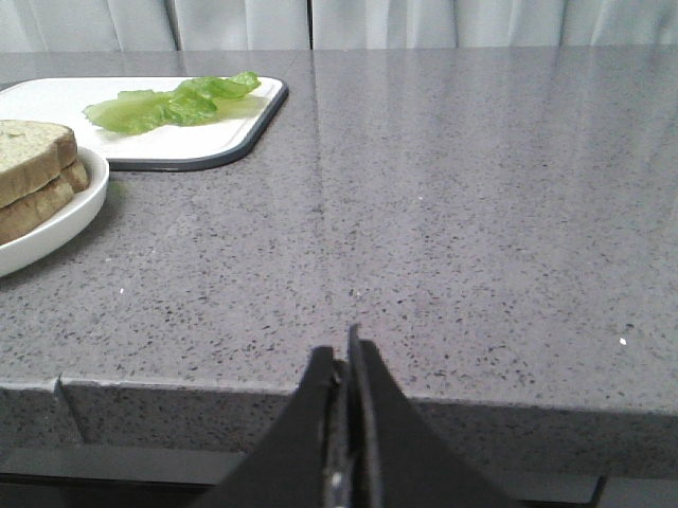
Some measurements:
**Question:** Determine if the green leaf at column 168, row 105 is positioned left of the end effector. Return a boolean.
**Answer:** True

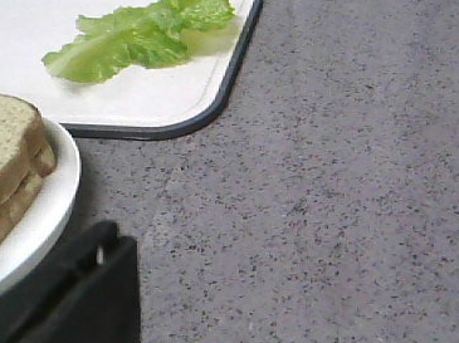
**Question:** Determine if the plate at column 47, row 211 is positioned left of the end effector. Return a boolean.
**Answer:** True

